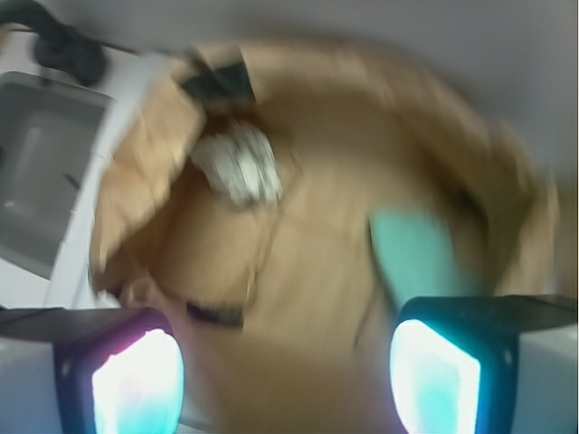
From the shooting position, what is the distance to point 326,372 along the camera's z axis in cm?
25.2

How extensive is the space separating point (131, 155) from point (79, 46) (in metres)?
0.205

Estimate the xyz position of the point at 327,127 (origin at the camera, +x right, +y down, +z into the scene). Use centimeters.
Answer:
(4.6, -8.2, 26.1)

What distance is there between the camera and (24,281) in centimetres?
27.7

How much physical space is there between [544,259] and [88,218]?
0.351 meters

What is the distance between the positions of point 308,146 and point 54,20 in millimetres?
246

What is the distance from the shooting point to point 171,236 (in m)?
0.259

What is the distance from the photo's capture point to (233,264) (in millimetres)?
257

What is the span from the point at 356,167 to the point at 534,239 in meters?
0.144

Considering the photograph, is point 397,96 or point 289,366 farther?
point 289,366

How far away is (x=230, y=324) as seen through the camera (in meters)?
0.251

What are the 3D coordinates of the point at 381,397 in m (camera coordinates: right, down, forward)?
(0.092, 0.152, 0.249)

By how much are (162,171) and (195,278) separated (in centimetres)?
12.5

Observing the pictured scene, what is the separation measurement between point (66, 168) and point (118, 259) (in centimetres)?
22.4

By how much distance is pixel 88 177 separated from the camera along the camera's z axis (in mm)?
278

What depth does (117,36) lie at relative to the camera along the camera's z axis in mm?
281

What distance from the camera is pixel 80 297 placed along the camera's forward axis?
0.266 meters

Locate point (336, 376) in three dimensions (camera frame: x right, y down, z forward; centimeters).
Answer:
(5.2, 13.3, 25.2)

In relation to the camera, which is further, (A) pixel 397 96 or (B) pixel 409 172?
(B) pixel 409 172

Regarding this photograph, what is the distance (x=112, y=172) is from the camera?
153mm
